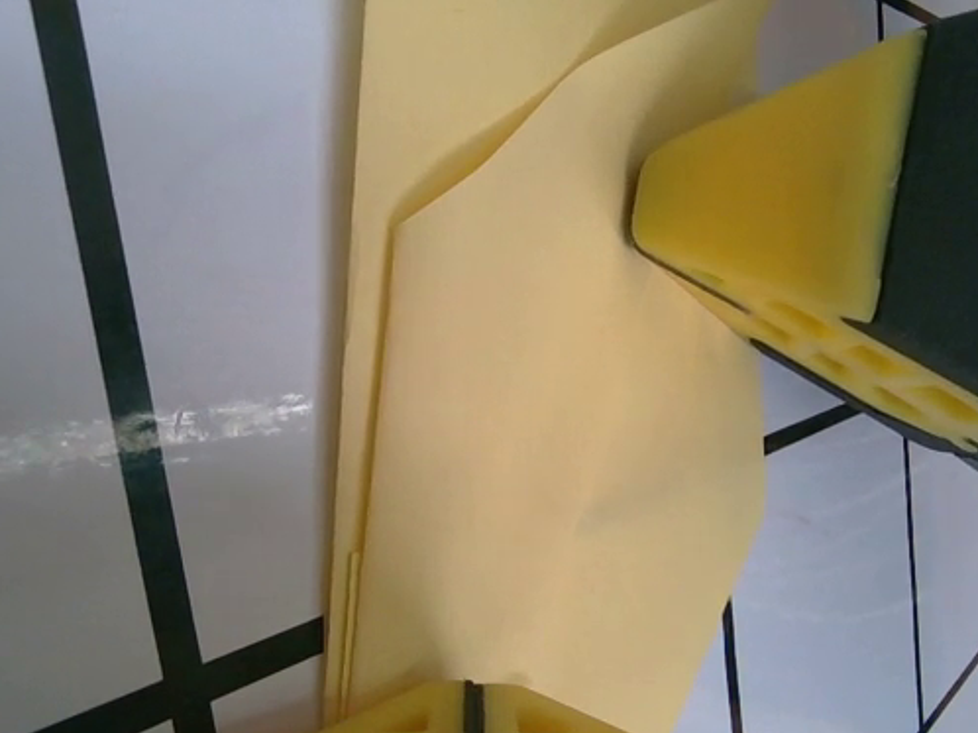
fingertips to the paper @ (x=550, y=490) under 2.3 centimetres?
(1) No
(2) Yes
1
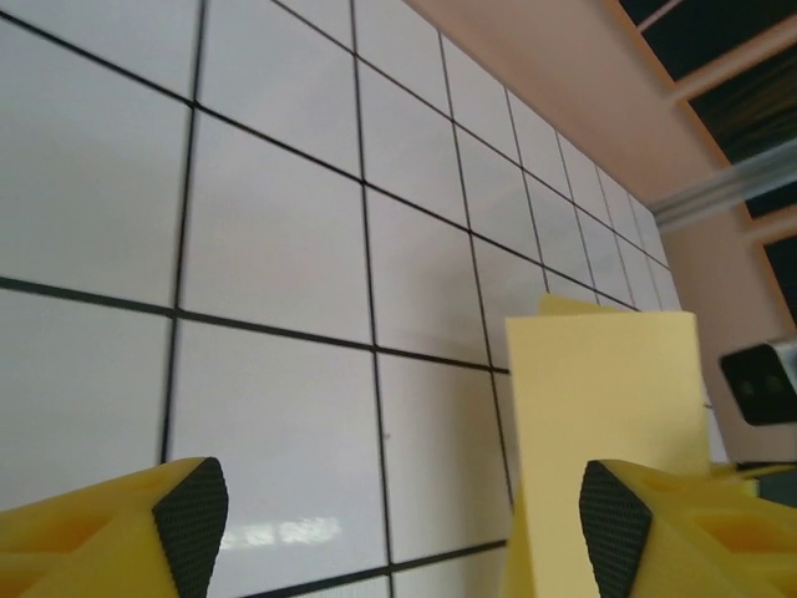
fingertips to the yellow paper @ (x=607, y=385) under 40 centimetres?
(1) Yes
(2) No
1
